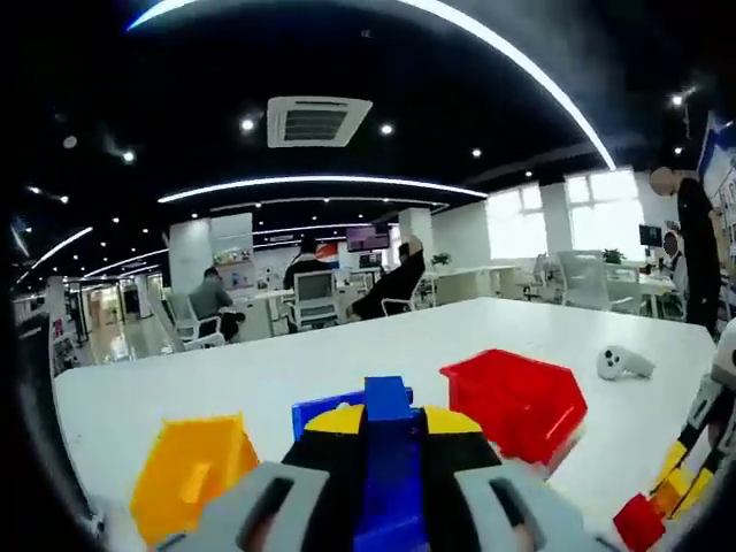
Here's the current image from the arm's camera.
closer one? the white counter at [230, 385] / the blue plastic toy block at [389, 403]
the blue plastic toy block
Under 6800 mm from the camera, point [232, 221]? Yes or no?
yes
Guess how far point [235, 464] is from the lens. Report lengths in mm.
145 mm
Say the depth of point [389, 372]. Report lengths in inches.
18.9 in
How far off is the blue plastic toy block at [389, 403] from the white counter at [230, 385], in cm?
49.3 cm
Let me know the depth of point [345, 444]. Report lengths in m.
0.075 m
